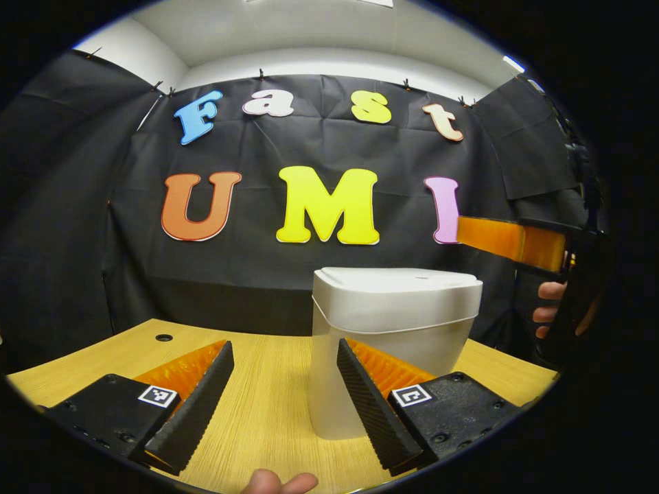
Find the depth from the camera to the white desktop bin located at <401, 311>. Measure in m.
Approximately 0.185 m.
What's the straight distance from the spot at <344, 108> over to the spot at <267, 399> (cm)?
Approximately 108.2 cm.
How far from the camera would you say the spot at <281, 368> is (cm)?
Approximately 42.3 cm.
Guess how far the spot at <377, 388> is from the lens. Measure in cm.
Approximately 8.2 cm.
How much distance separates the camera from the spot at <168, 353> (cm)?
Approximately 35.9 cm.
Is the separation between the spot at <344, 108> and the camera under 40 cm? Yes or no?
No.
